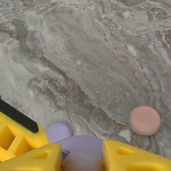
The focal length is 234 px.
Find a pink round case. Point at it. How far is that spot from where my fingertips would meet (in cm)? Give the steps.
Where the fingertips would meet: pixel (82, 152), depth ≈ 9.4 cm
Pink round case: pixel (144, 120), depth ≈ 37.3 cm
Ahead = object depth - fingertip depth = 37.3 - 9.4 = 27.9 cm
Right of the fingertips ≈ 10.3 cm
Down from the fingertips ≈ 5.5 cm
Straight-line distance = √(ahead² + right² + down²) = √(27.9² + 10.3² + 5.5²) = 30.2 cm
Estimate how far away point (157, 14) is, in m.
0.530
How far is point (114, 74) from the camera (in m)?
0.458
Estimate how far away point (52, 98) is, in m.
0.453
